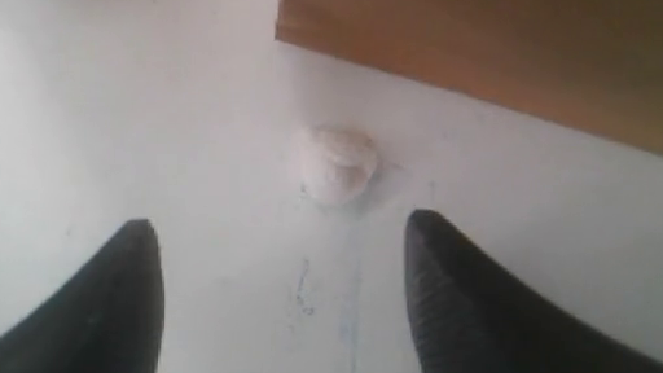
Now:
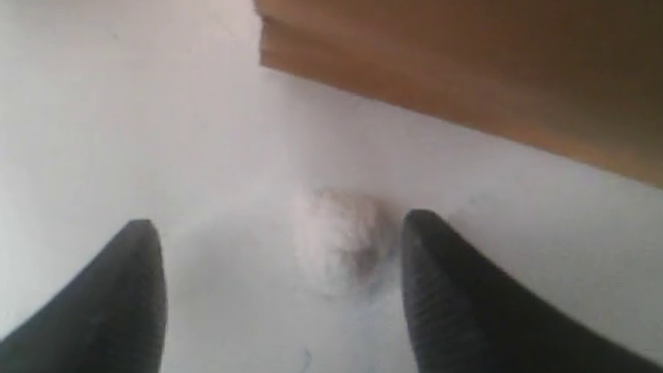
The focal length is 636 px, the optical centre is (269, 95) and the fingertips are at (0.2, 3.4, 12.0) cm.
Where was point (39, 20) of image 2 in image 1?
out of view
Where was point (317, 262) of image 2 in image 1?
[315, 176]
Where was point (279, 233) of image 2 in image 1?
[283, 158]
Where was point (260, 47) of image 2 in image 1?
[277, 23]
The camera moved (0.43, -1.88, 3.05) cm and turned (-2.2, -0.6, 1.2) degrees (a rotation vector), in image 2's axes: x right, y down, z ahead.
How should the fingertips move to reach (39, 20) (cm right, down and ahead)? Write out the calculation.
In image 1: out of view, so can't triangulate
Depth by eye ≈ 14.1 cm
Right of the camera = (x - centre x) * depth / focal length = (39 - 269) * 14.1 / 636 = -5.1 cm
Down from the camera = (y - centre y) * depth / focal length = (20 - 95) * 14.1 / 636 = -1.7 cm
From the fingertips = (right, down, depth) - fingertips = (-5.1, -1.7, 14.1) - (0.2, 3.4, 12.0) = (-5.3, -5.1, 2.1) cm
Would the fingertips close on that exact spot? no
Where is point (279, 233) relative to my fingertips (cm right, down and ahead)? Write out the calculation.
In image 1: (283, 158)
Lens distortion: small
Corrected for the turn = (283, 158) rotated by (2.2, 0.6, -1.2) degrees = (291, 133)
Parallax in y = 133 - 233 = -100 px
Pixels from centre = 133 - 95 = 38 px
Depth = (focal length * move down - pixels from centre * move ahead) / parallax = (636 * (-1.88) - 38 * 3.05) / (-100) = (-1195.68 - 115.9) / (-100) = -1311.58 / (-100) = 13.1 cm
Right of the camera = (x - centre x) * depth / focal length = (279 - 269) * 13.1 / 636 = 0.2 cm
Down from the camera = (y - centre y) * depth / focal length = (233 - 95) * 13.1 / 636 = 2.8 cm
From the fingertips = (right, down, depth) - fingertips = (0.2, 2.8, 13.1) - (0.2, 3.4, 12.0) = (0.0, -0.6, 1.1) cm
Would the fingertips close on that exact spot? maybe
